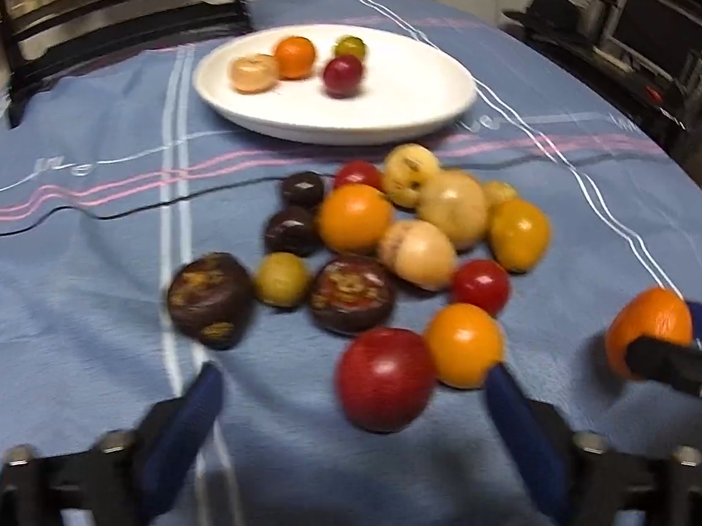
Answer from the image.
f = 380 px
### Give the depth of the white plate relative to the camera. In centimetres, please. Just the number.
32.9

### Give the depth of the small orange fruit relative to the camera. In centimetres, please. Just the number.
14.7

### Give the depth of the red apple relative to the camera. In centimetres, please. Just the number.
13.0

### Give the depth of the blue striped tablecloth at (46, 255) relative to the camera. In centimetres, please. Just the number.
17.7

